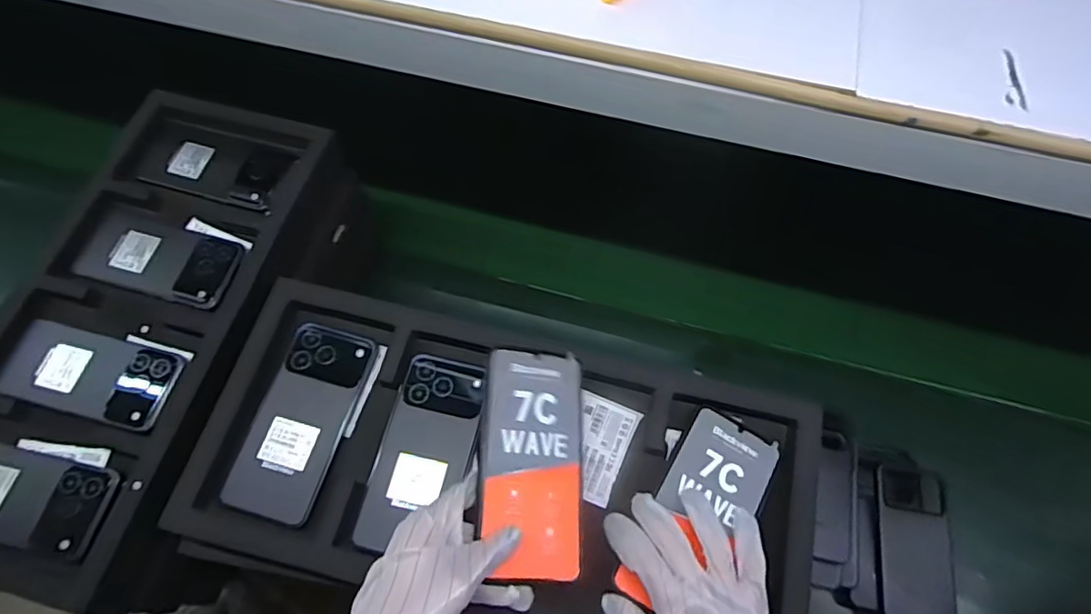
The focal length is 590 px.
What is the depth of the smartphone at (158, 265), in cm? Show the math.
Edge pixels: (91, 238), (229, 282)
Real span parallel to the image plane ≈ 14.4 cm
Apparent span = √((229 - 91)² + (282 - 238)²) = 145 px
Depth = focal length × real span / apparent span = 590 × 14.4 / 145 = 58.6 cm
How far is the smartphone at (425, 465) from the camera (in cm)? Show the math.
Edge pixels: (448, 359), (381, 552)
Real span parallel to the image plane ≈ 16.8 cm
Apparent span = √((448 - 381)² + (552 - 359)²) = 204 px
Depth = focal length × real span / apparent span = 590 × 16.8 / 204 = 48.6 cm
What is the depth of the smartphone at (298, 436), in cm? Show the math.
Edge pixels: (343, 331), (258, 516)
Real span parallel to the image plane ≈ 17.0 cm
Apparent span = √((343 - 258)² + (516 - 331)²) = 204 px
Depth = focal length × real span / apparent span = 590 × 17.0 / 204 = 49.2 cm
